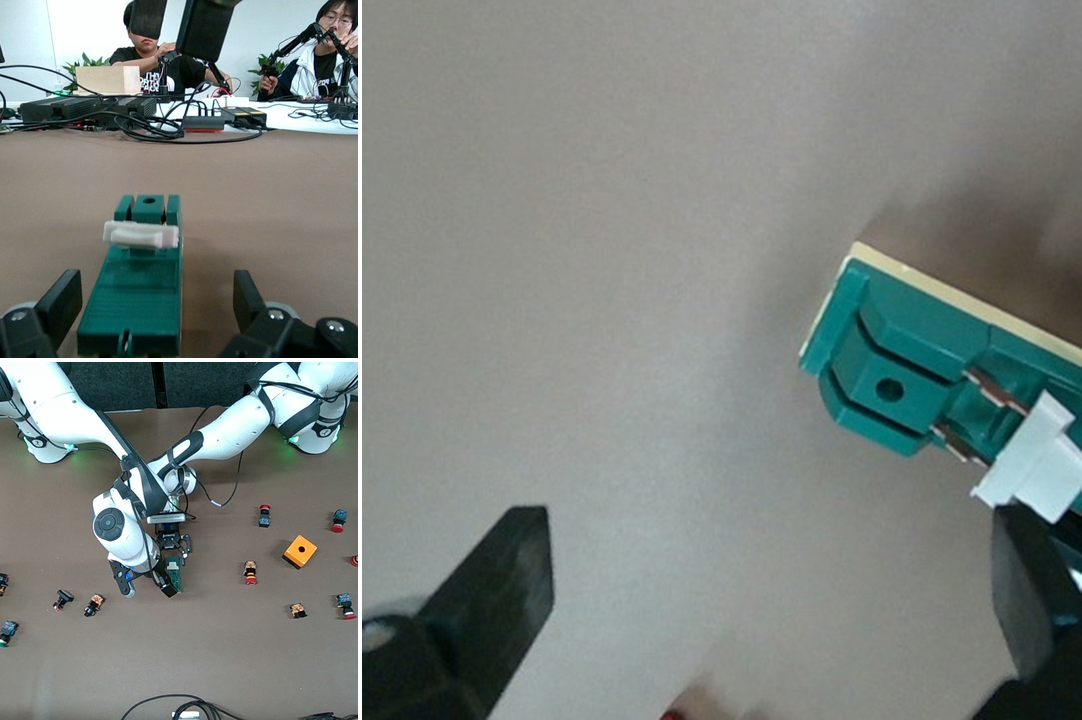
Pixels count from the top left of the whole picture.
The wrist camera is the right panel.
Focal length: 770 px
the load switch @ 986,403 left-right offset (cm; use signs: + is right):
6.5
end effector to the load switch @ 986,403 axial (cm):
8.2
